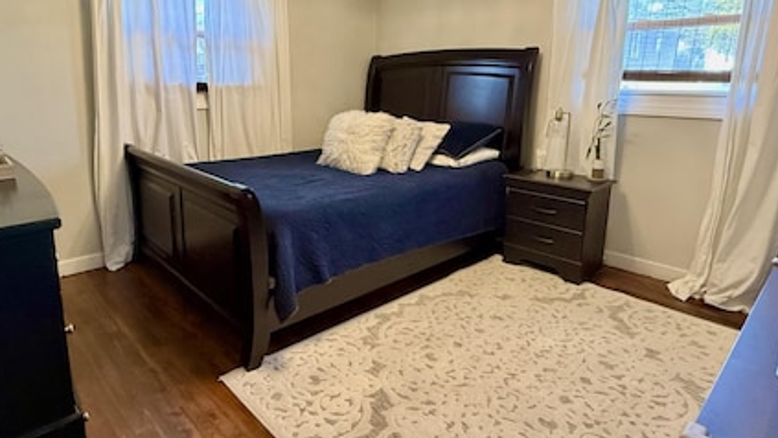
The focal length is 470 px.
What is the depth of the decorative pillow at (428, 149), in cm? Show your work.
Opposite edges: (433, 122), (419, 171)
Actual span ≈ 37.3 cm
Span in the image = √((433 − 419)² + (171 − 122)²) = 51 px
Distance from the camera = focal length × actual span ÷ span in the image = 470 × 37.3 ÷ 51 = 343.7 cm
